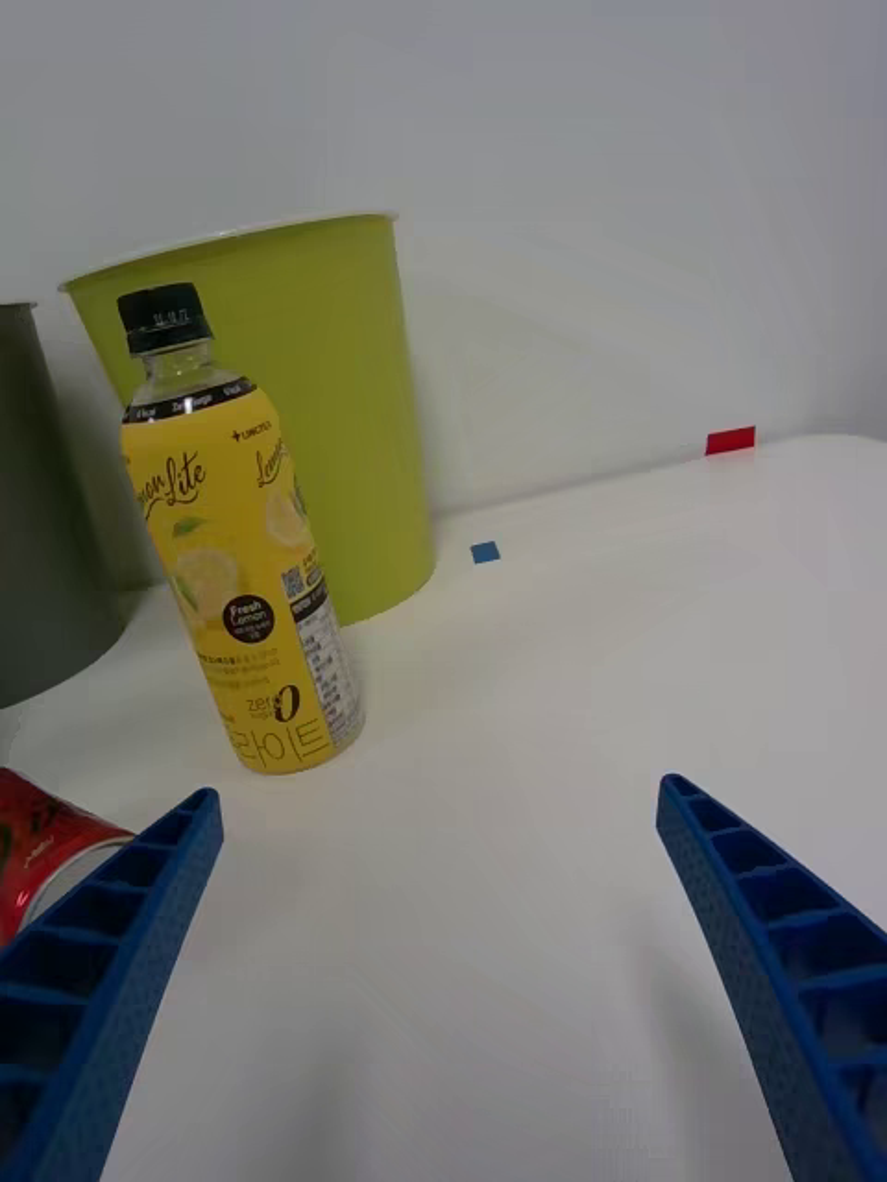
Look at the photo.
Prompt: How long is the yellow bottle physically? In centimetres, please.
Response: 20.4

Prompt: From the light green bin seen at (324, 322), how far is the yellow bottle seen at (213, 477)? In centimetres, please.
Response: 15.9

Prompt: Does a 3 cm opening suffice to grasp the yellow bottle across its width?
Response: no

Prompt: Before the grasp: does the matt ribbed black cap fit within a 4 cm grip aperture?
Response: yes

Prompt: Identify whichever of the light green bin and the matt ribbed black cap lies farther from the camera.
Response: light green bin

